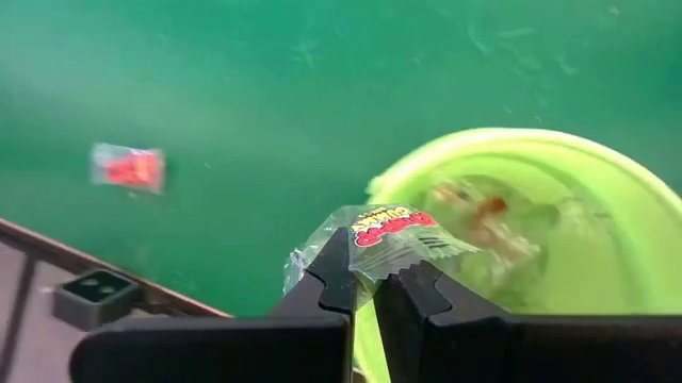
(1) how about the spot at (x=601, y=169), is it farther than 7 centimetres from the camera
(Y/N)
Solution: Y
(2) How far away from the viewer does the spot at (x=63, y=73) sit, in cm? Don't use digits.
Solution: Thirty-two centimetres
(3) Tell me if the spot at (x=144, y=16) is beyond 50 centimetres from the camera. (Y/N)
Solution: N
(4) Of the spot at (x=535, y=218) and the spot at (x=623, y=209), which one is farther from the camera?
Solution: The spot at (x=535, y=218)
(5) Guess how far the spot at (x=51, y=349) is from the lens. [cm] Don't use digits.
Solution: Thirty-four centimetres
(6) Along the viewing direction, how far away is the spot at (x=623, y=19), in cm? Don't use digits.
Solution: Twenty-three centimetres
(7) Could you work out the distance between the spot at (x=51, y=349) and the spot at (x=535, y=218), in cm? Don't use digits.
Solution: Forty-five centimetres
